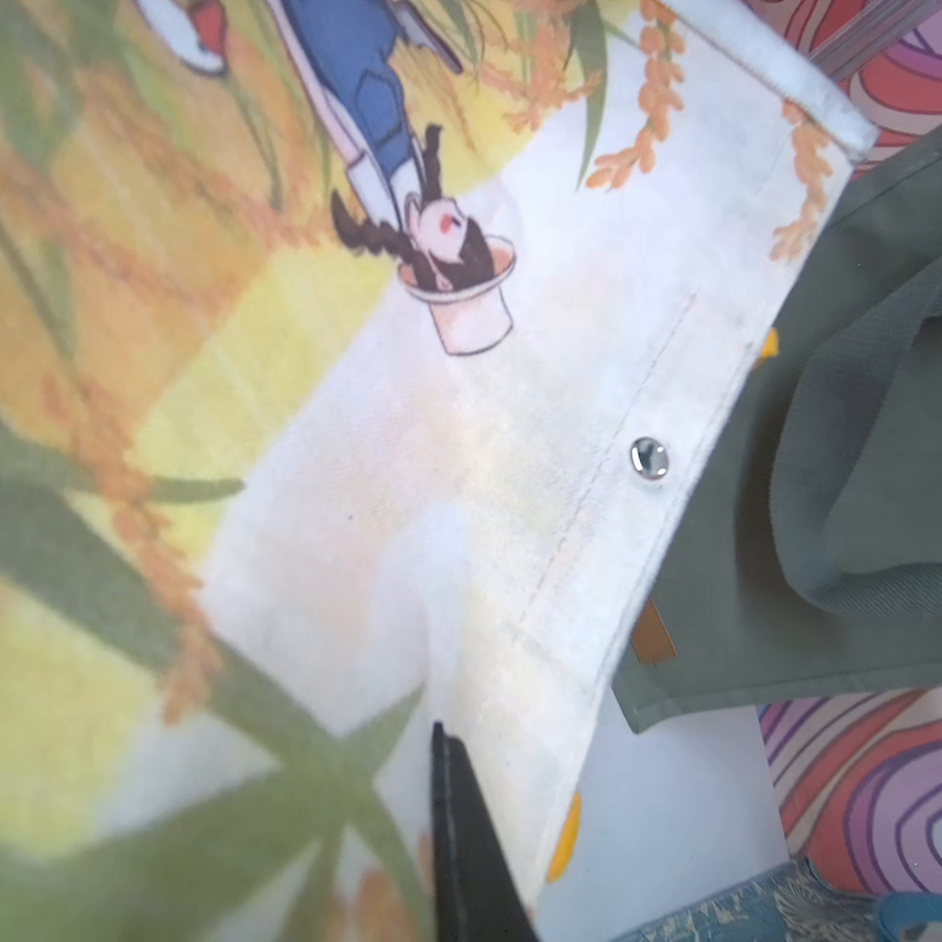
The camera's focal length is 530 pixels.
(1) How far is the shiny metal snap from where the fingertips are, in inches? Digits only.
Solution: 3.2
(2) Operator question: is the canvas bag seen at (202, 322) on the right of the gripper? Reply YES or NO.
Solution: NO
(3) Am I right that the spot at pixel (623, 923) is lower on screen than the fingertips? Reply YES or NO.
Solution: YES
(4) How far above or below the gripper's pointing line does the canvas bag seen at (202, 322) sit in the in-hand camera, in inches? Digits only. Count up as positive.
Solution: 2.7
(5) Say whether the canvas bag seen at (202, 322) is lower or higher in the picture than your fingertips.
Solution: higher
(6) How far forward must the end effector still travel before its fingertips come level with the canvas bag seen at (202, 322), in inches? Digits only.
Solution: 1.0
